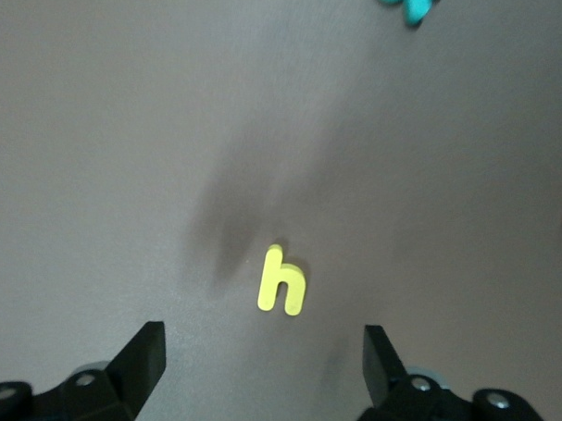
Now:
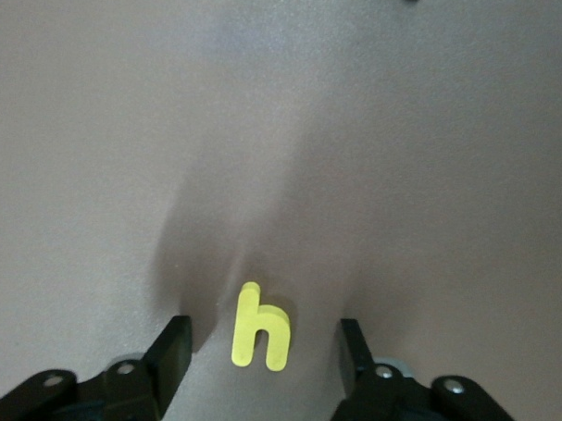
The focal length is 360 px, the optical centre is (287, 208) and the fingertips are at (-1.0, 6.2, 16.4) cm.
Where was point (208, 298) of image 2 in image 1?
[240, 255]
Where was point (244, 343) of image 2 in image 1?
[268, 292]
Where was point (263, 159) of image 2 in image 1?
[290, 147]
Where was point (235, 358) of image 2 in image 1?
[260, 304]
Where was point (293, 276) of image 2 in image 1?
[310, 241]
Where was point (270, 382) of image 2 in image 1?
[288, 325]
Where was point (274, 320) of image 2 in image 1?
[293, 275]
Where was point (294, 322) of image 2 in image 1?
[309, 278]
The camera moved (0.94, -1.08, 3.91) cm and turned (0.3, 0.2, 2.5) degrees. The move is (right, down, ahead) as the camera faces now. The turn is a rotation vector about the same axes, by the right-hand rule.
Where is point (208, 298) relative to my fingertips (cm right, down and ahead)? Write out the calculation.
Match in image 1: (240, 255)
Lens distortion: small
Corrected for the turn = (240, 255) rotated by (-0.3, -0.2, -2.5) degrees = (241, 259)
Parallax in y = 259 - 298 = -39 px
Pixels from centre = 259 - 208 = 51 px
Depth = (focal length * move down - pixels from centre * move ahead) / parallax = (360 * (-1.08) - 51 * 3.91) / (-39) = (-388.8 - 199.41) / (-39) = -588.21 / (-39) = 15.1 cm
Right of the camera = (x - centre x) * depth / focal length = (208 - 287) * 15.1 / 360 = -3.3 cm
Down from the camera = (y - centre y) * depth / focal length = (298 - 208) * 15.1 / 360 = 3.8 cm
Offset = (right, down, depth) - fingertips = (-3.3, 3.8, 15.1) - (-1.0, 6.2, 16.4) = (-2.3, -2.4, -1.3) cm
Between the fingers? no
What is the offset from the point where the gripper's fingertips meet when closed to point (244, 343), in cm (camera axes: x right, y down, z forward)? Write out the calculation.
Match in image 1: (268, 292)
Lens distortion: small
Corrected for the turn = (268, 292) rotated by (-0.3, -0.2, -2.5) degrees = (270, 295)
Parallax in y = 295 - 343 = -48 px
Pixels from centre = 295 - 208 = 87 px
Depth = (focal length * move down - pixels from centre * move ahead) / parallax = (360 * (-1.08) - 87 * 3.91) / (-48) = (-388.8 - 340.17) / (-48) = -728.97 / (-48) = 15.2 cm
Right of the camera = (x - centre x) * depth / focal length = (244 - 287) * 15.2 / 360 = -1.8 cm
Down from the camera = (y - centre y) * depth / focal length = (343 - 208) * 15.2 / 360 = 5.7 cm
Offset = (right, down, depth) - fingertips = (-1.8, 5.7, 15.2) - (-1.0, 6.2, 16.4) = (-0.8, -0.5, -1.2) cm
Between the fingers? yes
